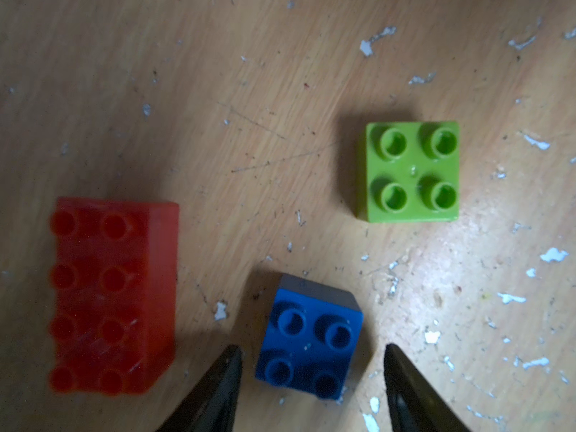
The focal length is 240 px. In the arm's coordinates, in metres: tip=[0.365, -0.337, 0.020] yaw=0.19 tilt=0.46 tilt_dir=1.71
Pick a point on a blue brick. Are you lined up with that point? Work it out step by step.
Blue brick: at (316, 317)
Where the gripper would land: (306, 355)
Error right in the picture ≈ 0.004 m
Error up in the picture ≈ 0.019 m
Picture right, in the arm's axes = (cos(yaw), sin(yaw)) = (cos(0.19), sin(0.19)) = (0.982, 0.189)
Picture up, in the arm's axes = (-sin(yaw), cos(yaw)) = (-0.189, 0.982)
Move = error right × picture right + error up × picture up = 0.004 × (0.982, 0.189) + 0.019 × (-0.189, 0.982) = (0.000, 0.019) m
Target = tip + move = (0.365, -0.337) + (0.000, 0.019) = (0.365, -0.318) m
Length of the move = √(0.000² + 0.019²) = 0.019 m
Lined up (within 0.02 m)? 0.019 < 0.02, so yes
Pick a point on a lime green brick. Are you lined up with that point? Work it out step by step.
Lime green brick: at (408, 174)
Where the gripper would land: (306, 355)
Error right in the picture ≈ 0.035 m
Error up in the picture ≈ 0.065 m
Picture right, in the arm's axes = (cos(yaw), sin(yaw)) = (cos(0.19), sin(0.19)) = (0.982, 0.189)
Picture up, in the arm's axes = (-sin(yaw), cos(yaw)) = (-0.189, 0.982)
Move = error right × picture right + error up × picture up = 0.035 × (0.982, 0.189) + 0.065 × (-0.189, 0.982) = (0.022, 0.070) m
Target = tip + move = (0.365, -0.337) + (0.022, 0.070) = (0.387, -0.267) m
Length of the move = √(0.022² + 0.070²) = 0.073 m
Lined up (within 0.02 m)? 0.073 ≥ 0.02, so no
